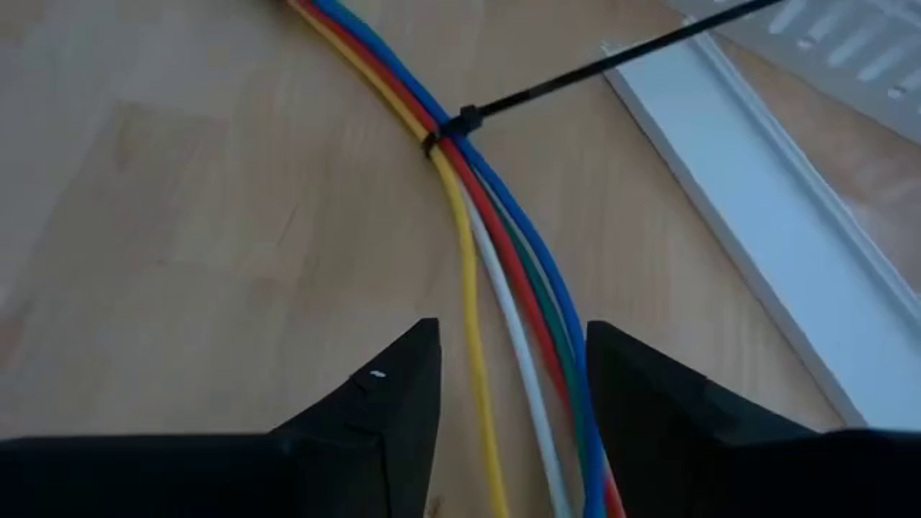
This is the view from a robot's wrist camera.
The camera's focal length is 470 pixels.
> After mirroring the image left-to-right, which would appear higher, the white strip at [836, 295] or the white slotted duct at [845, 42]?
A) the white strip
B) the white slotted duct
B
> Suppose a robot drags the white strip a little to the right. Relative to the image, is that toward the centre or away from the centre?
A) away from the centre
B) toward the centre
A
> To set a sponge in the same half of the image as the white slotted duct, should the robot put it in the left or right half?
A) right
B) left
A
